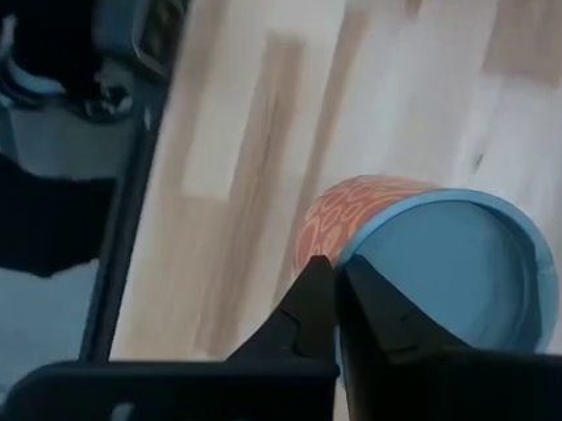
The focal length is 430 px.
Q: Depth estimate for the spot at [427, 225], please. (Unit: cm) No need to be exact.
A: 13
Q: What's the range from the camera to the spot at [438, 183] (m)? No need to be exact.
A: 0.26
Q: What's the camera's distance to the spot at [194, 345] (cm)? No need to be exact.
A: 28
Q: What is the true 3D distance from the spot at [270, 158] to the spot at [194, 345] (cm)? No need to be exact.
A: 13
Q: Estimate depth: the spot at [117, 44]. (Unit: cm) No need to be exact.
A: 22
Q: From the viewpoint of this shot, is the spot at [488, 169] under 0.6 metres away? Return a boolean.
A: True
